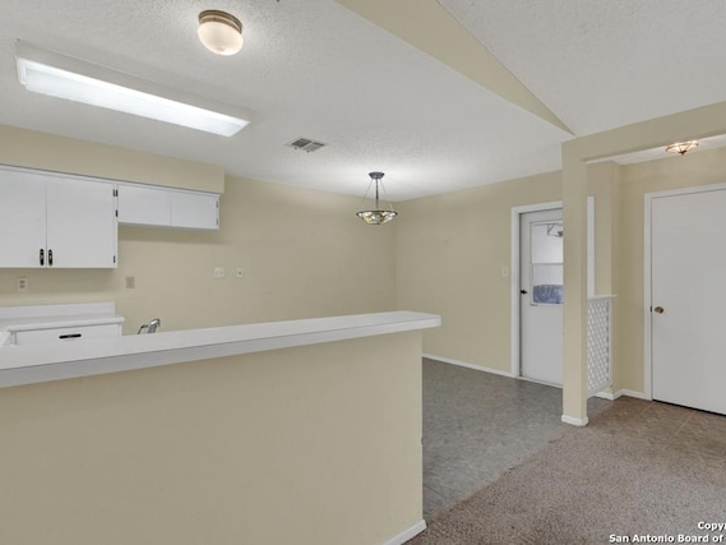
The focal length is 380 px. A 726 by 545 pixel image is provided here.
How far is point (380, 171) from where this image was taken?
4.10m

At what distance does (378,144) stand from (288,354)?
2.30 meters

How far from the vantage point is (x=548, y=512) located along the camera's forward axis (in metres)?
1.99

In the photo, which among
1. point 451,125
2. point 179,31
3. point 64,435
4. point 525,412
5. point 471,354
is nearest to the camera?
point 64,435

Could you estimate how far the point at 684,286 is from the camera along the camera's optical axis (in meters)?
3.48

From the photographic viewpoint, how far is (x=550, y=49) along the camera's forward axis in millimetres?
2090

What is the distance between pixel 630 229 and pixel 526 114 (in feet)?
7.11

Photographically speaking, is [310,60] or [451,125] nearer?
[310,60]

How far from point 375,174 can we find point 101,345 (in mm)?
3425

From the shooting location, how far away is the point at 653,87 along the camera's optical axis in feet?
7.59

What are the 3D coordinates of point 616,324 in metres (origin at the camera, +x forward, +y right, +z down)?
(3.89, 2.69, 0.55)

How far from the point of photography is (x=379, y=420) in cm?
173

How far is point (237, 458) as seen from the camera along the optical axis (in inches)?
52.0

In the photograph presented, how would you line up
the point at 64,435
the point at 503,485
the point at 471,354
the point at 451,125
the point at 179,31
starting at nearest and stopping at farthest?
the point at 64,435 < the point at 179,31 < the point at 503,485 < the point at 451,125 < the point at 471,354

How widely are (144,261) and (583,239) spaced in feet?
13.3

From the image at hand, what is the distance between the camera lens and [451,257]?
522 centimetres

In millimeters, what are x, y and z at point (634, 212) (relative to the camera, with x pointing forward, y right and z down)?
(3804, 2818, -621)

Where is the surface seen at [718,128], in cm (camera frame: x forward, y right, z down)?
(241, 235, -95)

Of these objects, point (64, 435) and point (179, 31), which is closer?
point (64, 435)

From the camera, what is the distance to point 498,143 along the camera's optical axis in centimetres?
320

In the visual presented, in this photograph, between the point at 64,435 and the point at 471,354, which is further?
the point at 471,354

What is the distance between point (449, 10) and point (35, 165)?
322 centimetres

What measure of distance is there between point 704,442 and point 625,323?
1.35 m
